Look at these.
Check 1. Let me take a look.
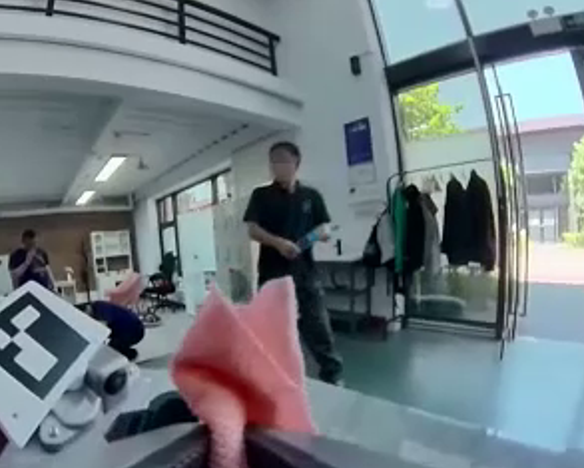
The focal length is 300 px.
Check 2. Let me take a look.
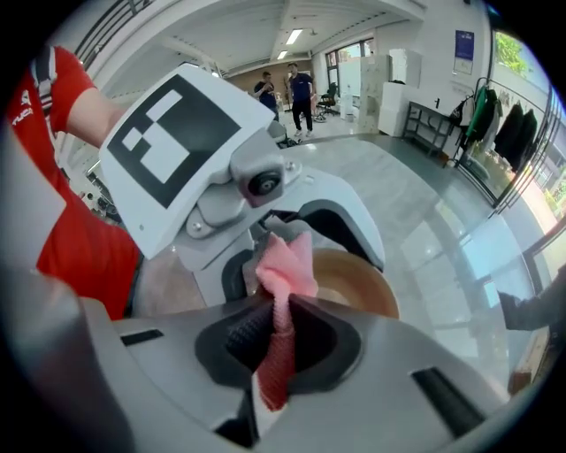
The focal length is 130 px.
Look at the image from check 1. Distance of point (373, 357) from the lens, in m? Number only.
2.39
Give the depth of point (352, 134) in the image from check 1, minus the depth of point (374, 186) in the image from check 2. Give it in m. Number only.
2.99
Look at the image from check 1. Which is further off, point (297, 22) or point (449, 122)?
point (297, 22)
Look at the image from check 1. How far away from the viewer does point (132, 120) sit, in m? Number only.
3.24
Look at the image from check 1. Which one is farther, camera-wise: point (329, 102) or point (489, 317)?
point (329, 102)
